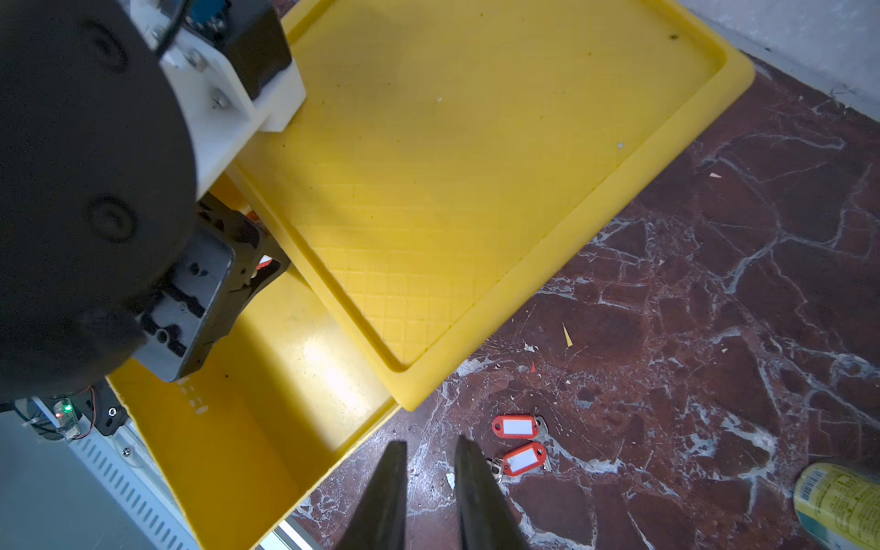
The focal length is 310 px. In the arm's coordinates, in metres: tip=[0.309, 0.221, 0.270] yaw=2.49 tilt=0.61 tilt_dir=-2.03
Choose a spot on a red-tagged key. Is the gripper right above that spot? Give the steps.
Red-tagged key: pixel (524, 459)
Spot straight below the gripper: (461, 358)
Gap right in the image ≈ 0.067 m
Gap up in the image ≈ -0.097 m
Image right, in the arm's axes = (cos(yaw), sin(yaw)) = (cos(2.49), sin(2.49)) = (-0.795, 0.606)
Image up, in the arm's axes = (-sin(yaw), cos(yaw)) = (-0.606, -0.795)
Move = gap right * image right + gap up * image up = 0.067 * (-0.795, 0.606) + (-0.097) * (-0.606, -0.795) = (0.006, 0.118) m
Goal = tip + move = (0.309, 0.221) + (0.006, 0.118) = (0.315, 0.339) m
Distance to move = sqrt(0.006^2 + 0.118^2) = 0.118 m
Lined up (within 0.02 m)? 0.118 >= 0.02, so no
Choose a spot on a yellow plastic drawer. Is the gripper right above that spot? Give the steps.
Yellow plastic drawer: pixel (487, 123)
Spot straight below the gripper: (461, 358)
Gap right in the image ≈ 0.021 m
Gap up in the image ≈ 0.124 m
Image right, in the arm's axes = (cos(yaw), sin(yaw)) = (cos(2.49), sin(2.49)) = (-0.795, 0.606)
Image up, in the arm's axes = (-sin(yaw), cos(yaw)) = (-0.606, -0.795)
Move = gap right * image right + gap up * image up = 0.021 * (-0.795, 0.606) + 0.124 * (-0.606, -0.795) = (-0.092, -0.086) m
Goal = tip + move = (0.309, 0.221) + (-0.092, -0.086) = (0.217, 0.135) m
Distance to move = sqrt((-0.092)^2 + (-0.086)^2) = 0.126 m
Lined up (within 0.02 m)? 0.126 >= 0.02, so no
